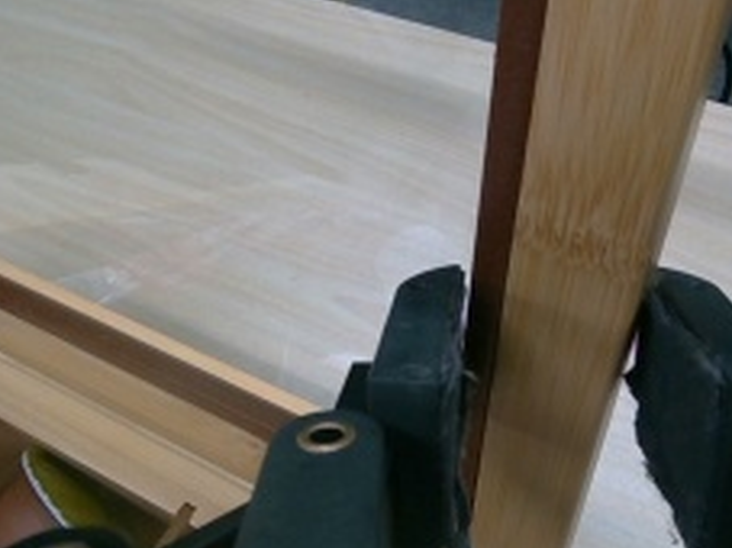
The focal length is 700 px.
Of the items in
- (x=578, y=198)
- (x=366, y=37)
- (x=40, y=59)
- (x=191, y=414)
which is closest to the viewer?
(x=578, y=198)

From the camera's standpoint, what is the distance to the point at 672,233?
0.272 metres

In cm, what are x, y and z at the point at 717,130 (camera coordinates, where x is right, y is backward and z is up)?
(16.1, -30.0, 6.6)

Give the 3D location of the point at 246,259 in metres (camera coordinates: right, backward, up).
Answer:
(-0.047, -0.303, 0.006)

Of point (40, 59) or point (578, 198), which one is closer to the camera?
point (578, 198)

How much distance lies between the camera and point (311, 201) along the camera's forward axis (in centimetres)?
31.6

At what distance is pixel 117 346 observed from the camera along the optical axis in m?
0.175

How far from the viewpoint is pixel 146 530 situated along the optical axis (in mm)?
187

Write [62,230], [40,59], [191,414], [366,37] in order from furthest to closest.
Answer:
[40,59] → [366,37] → [62,230] → [191,414]

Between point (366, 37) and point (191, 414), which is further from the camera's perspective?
point (366, 37)

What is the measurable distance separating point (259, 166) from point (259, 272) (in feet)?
0.204

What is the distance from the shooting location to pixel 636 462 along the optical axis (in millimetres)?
220

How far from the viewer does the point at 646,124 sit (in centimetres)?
6.1

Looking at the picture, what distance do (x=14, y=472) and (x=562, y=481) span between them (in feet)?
0.548

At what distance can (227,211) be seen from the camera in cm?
32.1

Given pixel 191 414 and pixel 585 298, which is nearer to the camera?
pixel 585 298

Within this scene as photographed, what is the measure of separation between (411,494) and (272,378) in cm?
19.7

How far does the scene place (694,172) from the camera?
0.288 metres

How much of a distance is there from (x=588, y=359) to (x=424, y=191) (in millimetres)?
235

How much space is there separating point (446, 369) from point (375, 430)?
0.40 inches

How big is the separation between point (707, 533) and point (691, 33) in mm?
52

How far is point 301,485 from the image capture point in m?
0.062

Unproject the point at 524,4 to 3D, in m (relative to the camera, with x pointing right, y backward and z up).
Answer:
(0.015, -0.063, 0.025)
